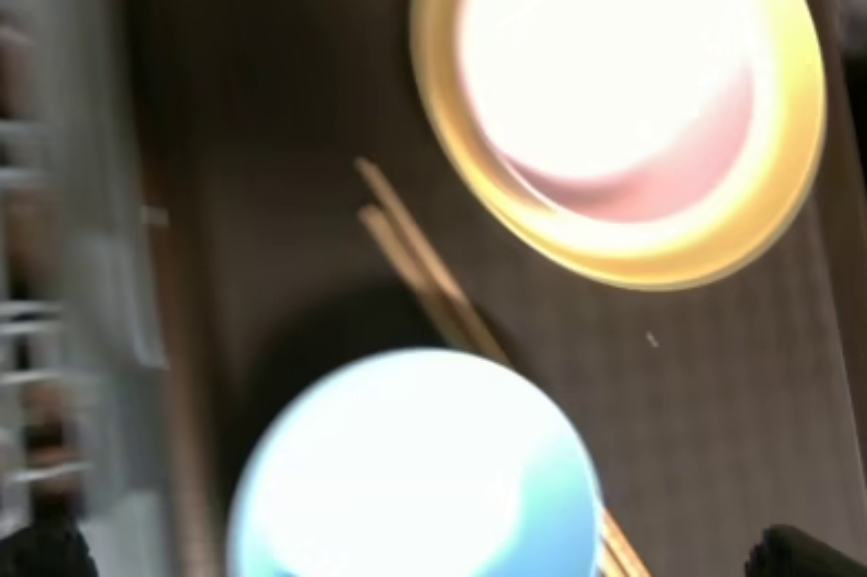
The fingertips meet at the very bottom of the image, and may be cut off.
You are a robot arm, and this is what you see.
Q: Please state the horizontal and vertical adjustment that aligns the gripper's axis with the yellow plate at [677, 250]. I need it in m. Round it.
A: Right: 0.11 m, then down: 0.04 m
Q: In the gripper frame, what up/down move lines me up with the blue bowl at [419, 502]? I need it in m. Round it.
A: Down: 0.11 m
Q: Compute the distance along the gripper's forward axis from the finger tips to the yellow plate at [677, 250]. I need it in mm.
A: 213 mm
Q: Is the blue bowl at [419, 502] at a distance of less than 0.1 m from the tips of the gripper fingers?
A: Nope
